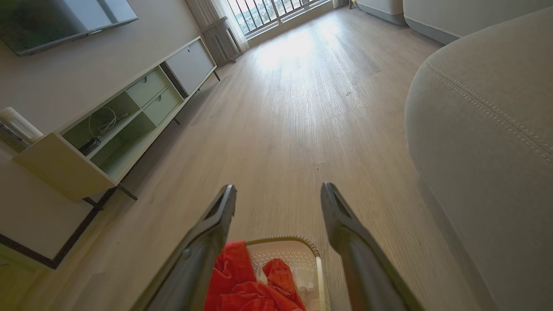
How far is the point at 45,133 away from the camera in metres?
1.188

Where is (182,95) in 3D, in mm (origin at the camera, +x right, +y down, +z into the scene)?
(-799, -514, 1817)

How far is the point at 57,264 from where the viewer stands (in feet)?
3.573

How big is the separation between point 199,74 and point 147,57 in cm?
53.3

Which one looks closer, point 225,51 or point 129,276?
point 129,276

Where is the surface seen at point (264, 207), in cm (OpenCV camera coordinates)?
(-4.0, 18.7, 76.7)

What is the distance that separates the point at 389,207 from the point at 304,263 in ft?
0.963

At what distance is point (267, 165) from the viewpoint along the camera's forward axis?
945 mm

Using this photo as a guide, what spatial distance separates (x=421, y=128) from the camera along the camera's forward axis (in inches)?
15.91

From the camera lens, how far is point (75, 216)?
1.230 metres

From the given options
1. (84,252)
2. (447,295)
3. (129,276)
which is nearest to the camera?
(447,295)

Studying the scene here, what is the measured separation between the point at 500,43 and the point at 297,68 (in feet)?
5.087

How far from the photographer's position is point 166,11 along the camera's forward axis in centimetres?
255.7

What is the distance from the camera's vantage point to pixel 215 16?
301.4 cm

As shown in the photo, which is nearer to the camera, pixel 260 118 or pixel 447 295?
pixel 447 295

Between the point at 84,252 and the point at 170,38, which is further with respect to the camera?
the point at 170,38

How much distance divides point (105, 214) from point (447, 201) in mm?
1662

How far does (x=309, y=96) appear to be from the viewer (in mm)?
1268

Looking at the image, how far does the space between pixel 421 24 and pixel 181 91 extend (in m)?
1.742

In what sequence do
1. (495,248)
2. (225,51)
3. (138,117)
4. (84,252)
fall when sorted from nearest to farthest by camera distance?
1. (495,248)
2. (84,252)
3. (138,117)
4. (225,51)

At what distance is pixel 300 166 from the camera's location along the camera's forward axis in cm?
84.4

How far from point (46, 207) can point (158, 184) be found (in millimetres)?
584

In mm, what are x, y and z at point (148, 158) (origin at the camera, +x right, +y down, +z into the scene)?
(-1014, 25, 1686)
